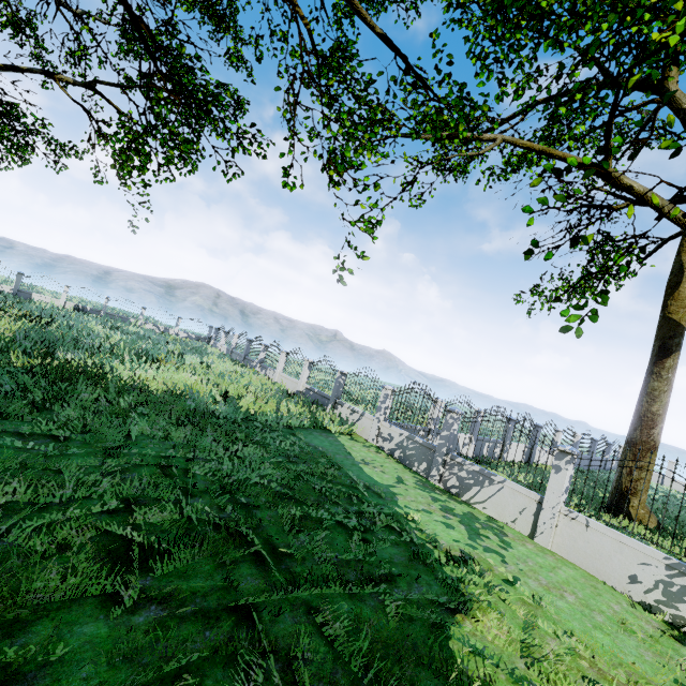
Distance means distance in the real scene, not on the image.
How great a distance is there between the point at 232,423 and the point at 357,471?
403 cm

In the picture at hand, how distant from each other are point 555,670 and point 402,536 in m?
2.68

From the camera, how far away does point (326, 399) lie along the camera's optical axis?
54.2 ft

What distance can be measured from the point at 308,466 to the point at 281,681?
5436 millimetres

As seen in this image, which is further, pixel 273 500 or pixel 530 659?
pixel 273 500

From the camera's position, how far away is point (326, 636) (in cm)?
358

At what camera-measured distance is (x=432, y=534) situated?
6504 millimetres

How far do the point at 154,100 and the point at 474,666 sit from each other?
16.0 metres

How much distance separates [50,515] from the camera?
4.20 m

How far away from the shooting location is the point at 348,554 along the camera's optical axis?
5203 mm

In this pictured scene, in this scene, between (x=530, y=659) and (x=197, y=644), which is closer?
(x=197, y=644)

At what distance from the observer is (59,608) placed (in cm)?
305

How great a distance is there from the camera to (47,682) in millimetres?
2475

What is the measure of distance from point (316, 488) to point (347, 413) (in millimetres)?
7935

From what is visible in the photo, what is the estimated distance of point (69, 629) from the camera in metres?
2.89

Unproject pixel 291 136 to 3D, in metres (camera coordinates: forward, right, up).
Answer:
(16.38, -2.48, 9.85)

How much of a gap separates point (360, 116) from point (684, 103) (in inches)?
570

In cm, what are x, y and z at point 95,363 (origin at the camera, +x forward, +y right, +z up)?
(1118, -805, -68)

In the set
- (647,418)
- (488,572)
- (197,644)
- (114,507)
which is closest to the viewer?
(197,644)

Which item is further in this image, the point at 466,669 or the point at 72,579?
the point at 466,669

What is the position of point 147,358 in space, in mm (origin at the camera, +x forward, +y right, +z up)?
(14086, -8033, -638)

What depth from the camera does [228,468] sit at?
7.05 meters

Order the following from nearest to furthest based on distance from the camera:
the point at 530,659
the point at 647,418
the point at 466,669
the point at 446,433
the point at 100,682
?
the point at 100,682 < the point at 466,669 < the point at 530,659 < the point at 446,433 < the point at 647,418
